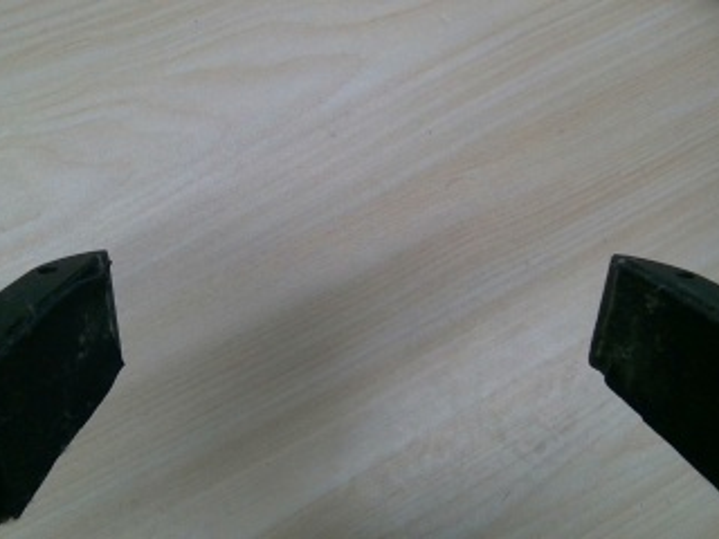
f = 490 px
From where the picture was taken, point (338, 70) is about 18.4 cm away.
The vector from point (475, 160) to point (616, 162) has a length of 6.0 cm.
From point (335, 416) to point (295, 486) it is 2.5 cm.
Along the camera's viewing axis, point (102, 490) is 14.0 cm out.
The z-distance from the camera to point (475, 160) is 18.8 cm.
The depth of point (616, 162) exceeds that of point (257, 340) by 4.3 cm.
